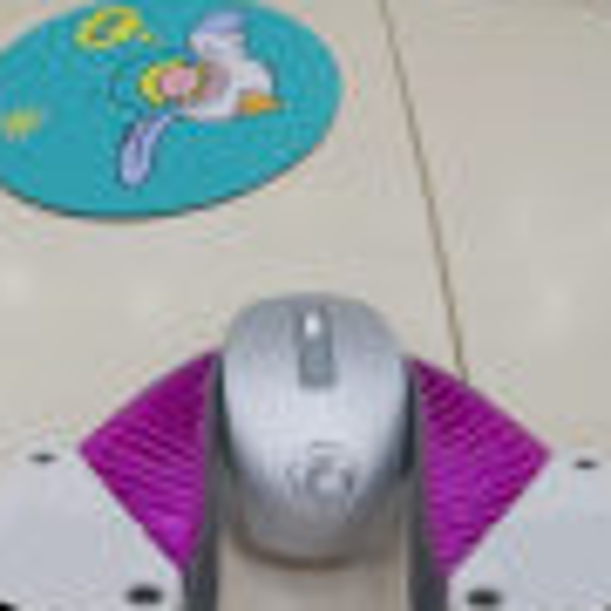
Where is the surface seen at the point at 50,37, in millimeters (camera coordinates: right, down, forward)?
(-172, -167, 338)

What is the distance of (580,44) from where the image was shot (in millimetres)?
380

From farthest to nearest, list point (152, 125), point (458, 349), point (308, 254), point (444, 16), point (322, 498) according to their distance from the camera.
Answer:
point (444, 16), point (152, 125), point (308, 254), point (458, 349), point (322, 498)

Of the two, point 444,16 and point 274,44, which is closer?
point 274,44

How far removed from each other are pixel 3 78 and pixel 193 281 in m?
0.196

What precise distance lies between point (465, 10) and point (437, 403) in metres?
0.361

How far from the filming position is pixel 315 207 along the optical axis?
0.268 meters

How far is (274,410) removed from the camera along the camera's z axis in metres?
0.145

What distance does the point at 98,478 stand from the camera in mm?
105

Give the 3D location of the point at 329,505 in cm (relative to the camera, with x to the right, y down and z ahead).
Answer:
(0.5, 5.0, 14.0)

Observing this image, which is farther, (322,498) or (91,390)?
(91,390)

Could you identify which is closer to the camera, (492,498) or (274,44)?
(492,498)

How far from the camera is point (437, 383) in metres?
0.151

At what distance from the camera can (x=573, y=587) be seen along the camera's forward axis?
2.95 inches

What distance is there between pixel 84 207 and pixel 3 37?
193 mm

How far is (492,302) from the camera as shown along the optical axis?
24.2 cm

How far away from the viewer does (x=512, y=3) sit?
411mm

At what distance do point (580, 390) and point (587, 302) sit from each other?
0.152ft

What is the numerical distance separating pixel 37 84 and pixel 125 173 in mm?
102

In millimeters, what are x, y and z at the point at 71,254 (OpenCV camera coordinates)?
(-100, -18, 243)

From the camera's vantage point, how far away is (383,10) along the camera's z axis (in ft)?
1.282

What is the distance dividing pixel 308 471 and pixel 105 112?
0.774 ft

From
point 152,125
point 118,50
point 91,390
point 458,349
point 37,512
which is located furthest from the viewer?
point 118,50
